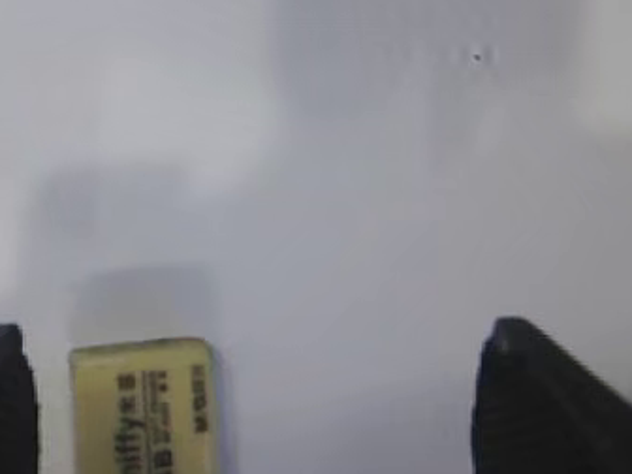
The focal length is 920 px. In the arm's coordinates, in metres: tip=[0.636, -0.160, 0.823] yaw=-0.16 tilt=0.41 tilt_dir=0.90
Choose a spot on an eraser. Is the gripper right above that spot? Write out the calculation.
Eraser: at (145, 448)
Going straight down, the gripper lands at: (202, 288)
Gap right in the image ≈ -0.012 m
Gap up in the image ≈ -0.021 m
Image right, in the arm's axes = (cos(yaw), sin(yaw)) = (cos(-0.16), sin(-0.16)) = (0.987, -0.159)
Image up, in the arm's axes = (-sin(yaw), cos(yaw)) = (0.159, 0.987)
Move = gap right × image right + gap up × image up = -0.012 × (0.987, -0.159) + (-0.021) × (0.159, 0.987) = (-0.015, -0.019) m
New position = tip + move = (0.636, -0.160) + (-0.015, -0.019) = (0.621, -0.179) m
Distance to move = √((-0.015)² + (-0.019)²) = 0.024 m
Lined up (within 0.02 m)? 0.024 ≥ 0.02, so no
